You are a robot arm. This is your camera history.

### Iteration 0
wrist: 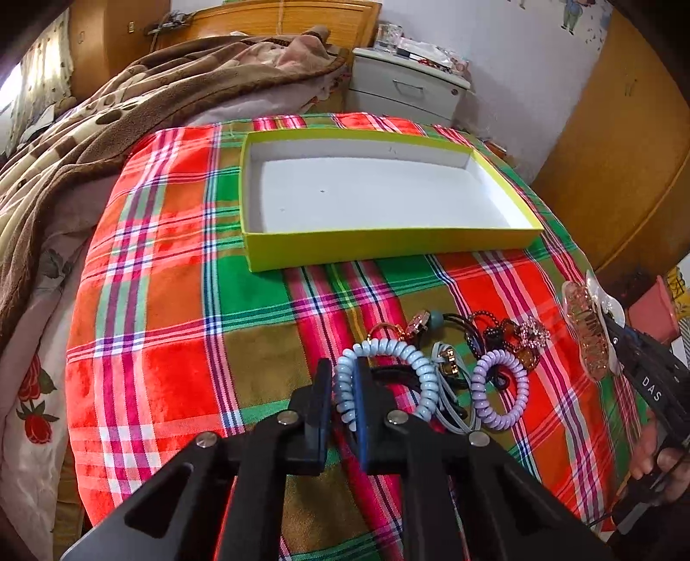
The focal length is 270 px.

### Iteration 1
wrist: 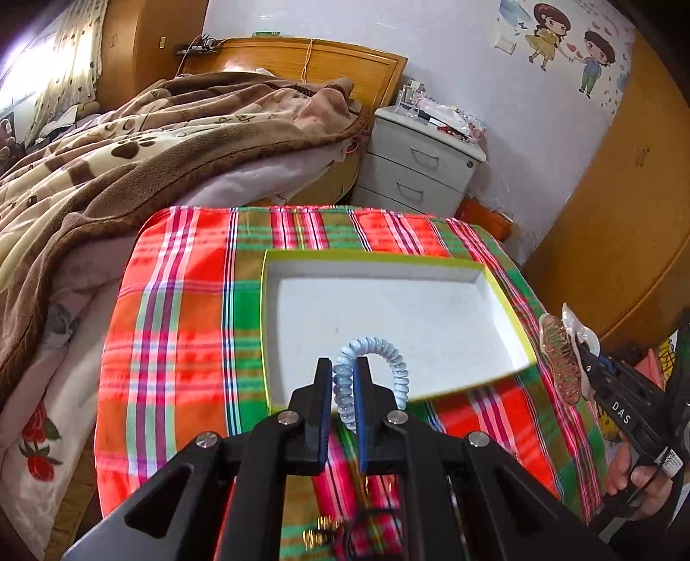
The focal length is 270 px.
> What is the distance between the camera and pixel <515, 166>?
99.9 cm
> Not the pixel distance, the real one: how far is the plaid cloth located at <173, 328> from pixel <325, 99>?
82.4 cm
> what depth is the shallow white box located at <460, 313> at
29.1 cm
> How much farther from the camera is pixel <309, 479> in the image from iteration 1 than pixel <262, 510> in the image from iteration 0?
11.1 cm
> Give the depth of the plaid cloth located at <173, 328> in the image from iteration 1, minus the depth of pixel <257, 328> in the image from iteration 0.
5.3 cm
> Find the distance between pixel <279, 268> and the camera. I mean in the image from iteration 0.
16.7 cm
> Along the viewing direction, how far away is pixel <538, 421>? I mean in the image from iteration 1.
21.7 cm
